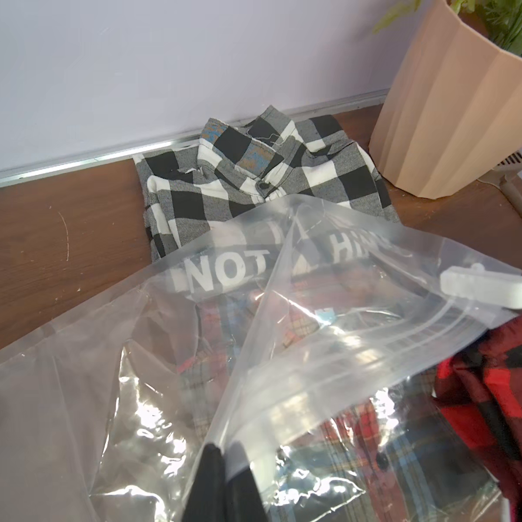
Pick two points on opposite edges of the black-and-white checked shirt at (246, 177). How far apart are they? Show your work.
Physical size ≈ 29.1 cm
Edge pixels: (143, 194), (370, 158)
Size in the image = √((370 − 143)² + (194 − 158)²) = 230 px
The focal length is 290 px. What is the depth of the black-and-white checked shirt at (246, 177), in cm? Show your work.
Depth = focal length × physical size / size in the image = 290 × 29.1 / 230 = 36.7 cm
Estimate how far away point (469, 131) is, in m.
0.327
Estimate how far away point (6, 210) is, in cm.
36.1
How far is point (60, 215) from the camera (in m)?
0.366
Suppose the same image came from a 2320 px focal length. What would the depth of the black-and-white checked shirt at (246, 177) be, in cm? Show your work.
Depth = focal length × physical size / size in the image = 2320 × 29.1 / 230 = 293.5 cm
